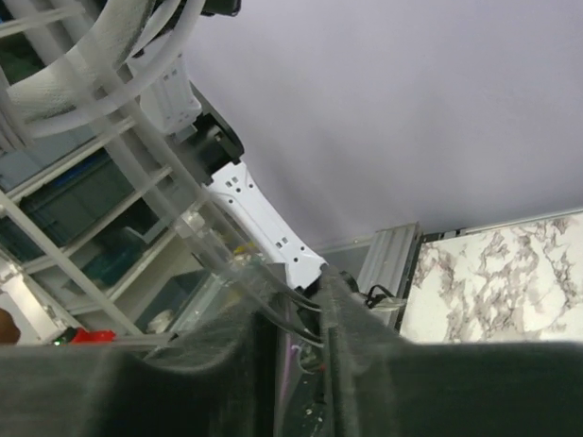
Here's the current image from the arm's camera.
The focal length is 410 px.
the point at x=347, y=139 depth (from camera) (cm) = 73.4
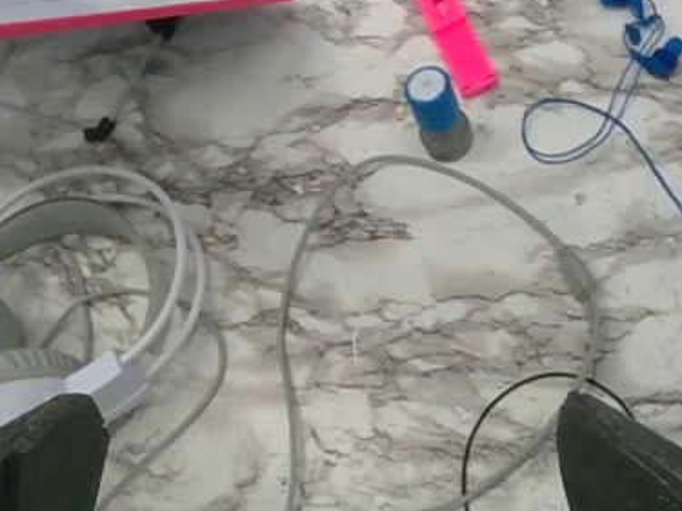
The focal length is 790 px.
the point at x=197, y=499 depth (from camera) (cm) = 48.2
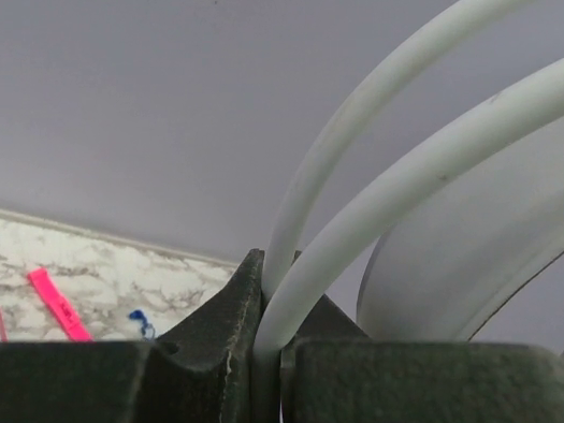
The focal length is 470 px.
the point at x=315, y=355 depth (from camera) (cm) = 3.4
